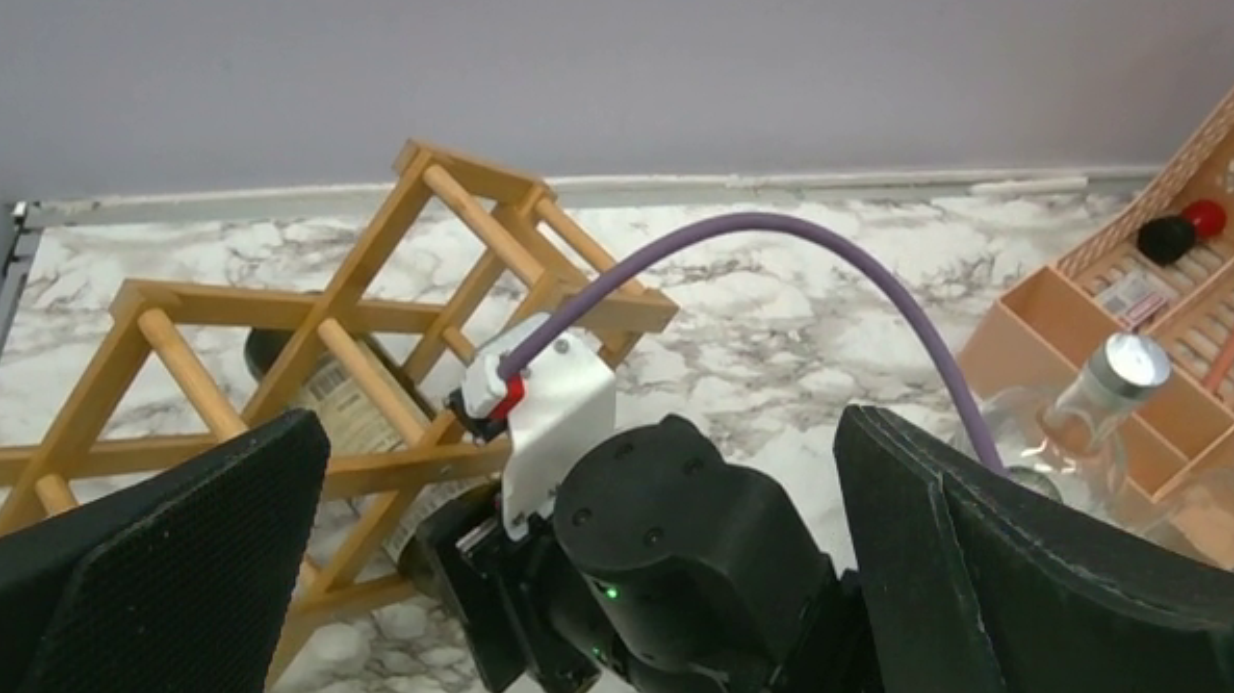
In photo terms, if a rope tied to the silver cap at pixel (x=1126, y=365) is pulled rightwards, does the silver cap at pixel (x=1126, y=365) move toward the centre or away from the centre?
Away from the centre
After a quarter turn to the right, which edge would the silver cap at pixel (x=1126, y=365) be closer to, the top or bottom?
Bottom
